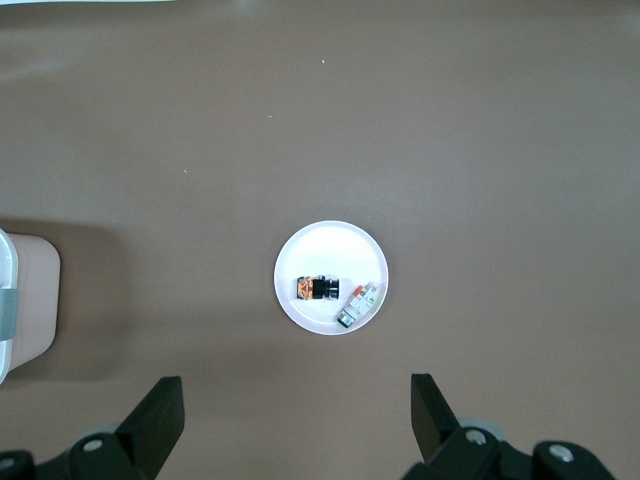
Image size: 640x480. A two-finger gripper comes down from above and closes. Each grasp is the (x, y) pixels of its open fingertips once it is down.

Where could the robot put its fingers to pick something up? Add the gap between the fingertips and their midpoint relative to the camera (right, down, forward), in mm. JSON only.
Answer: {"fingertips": [[345, 287], [384, 312]], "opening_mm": 75, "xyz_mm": [70, 96, 634]}

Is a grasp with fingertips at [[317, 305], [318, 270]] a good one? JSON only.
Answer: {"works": true}

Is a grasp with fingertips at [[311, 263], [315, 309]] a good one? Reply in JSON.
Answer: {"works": true}

